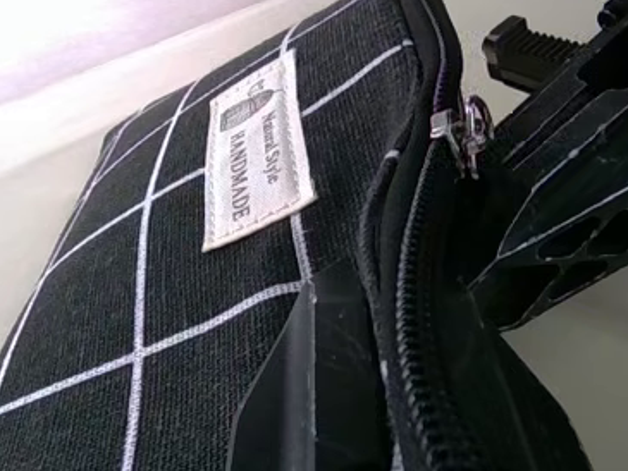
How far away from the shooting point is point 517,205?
0.111 m

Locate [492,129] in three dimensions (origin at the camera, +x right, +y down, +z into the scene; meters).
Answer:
(0.033, -0.019, 0.124)

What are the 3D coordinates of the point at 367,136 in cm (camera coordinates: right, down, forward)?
(1.0, -1.9, 12.9)

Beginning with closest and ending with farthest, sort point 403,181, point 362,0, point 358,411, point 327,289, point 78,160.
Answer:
point 358,411, point 327,289, point 403,181, point 362,0, point 78,160

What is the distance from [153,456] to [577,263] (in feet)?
0.253

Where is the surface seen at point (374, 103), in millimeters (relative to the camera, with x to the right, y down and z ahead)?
(12, -26, 136)

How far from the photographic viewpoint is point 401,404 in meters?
0.064

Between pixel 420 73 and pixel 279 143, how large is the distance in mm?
35

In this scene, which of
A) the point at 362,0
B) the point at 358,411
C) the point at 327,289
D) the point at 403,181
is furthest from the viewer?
the point at 362,0

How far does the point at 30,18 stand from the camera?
0.368 m

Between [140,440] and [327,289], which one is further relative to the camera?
[140,440]

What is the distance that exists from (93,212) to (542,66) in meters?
0.121

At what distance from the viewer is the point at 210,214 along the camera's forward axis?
0.485 feet

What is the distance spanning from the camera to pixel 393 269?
85 mm

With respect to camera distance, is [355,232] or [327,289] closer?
[327,289]

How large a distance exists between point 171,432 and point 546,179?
7.4cm

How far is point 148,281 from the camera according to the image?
0.466ft

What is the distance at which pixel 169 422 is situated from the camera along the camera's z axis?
4.34 inches

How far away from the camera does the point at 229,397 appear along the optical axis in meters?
0.106

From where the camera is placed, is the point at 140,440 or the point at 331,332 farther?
the point at 140,440

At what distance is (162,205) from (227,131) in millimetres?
25

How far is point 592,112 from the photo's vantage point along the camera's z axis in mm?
115

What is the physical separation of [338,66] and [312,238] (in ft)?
0.178
